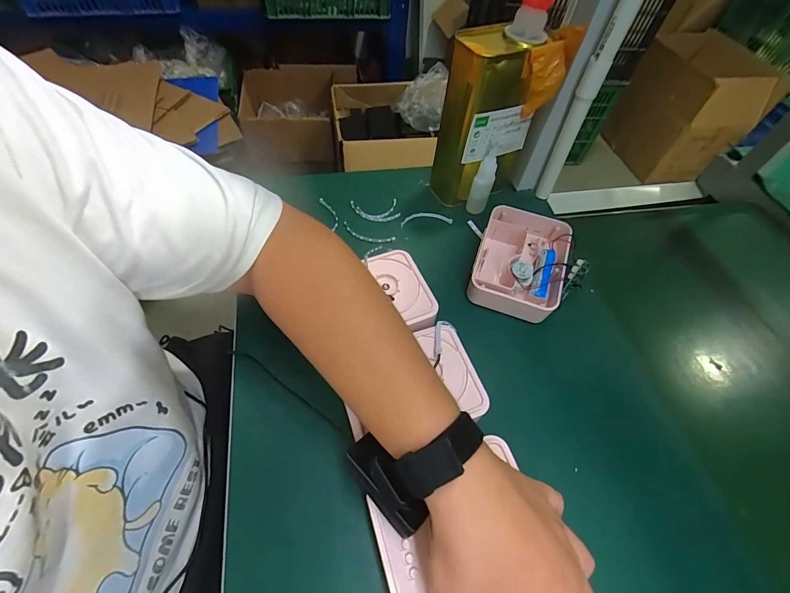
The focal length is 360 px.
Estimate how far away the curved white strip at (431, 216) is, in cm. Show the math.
Edges: (400, 223), (452, 219)
Actual size: about 7.5 cm
Size in pixels = sqrt((452 - 400)^2 + (223 - 219)^2) = 52 px
Depth = focal length * actual size / size in pixels = 360 * 7.5 / 52 = 51.9 cm
